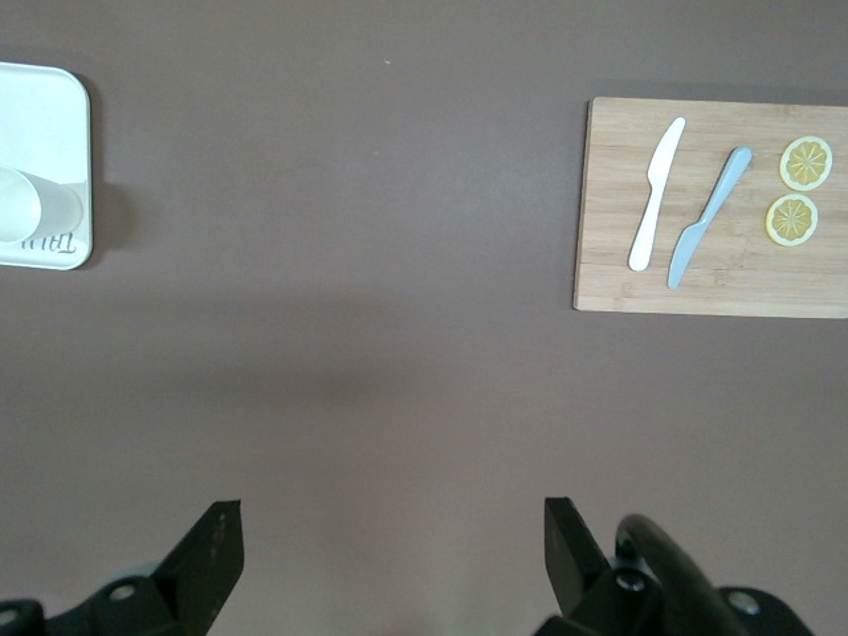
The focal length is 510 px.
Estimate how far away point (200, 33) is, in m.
0.56
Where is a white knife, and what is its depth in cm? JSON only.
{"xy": [660, 162], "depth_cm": 57.9}
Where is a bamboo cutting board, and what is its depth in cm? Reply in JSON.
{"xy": [740, 274], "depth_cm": 60.4}
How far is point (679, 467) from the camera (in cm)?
65.2
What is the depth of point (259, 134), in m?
0.58
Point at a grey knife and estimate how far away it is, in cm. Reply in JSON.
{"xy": [740, 158], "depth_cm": 57.5}
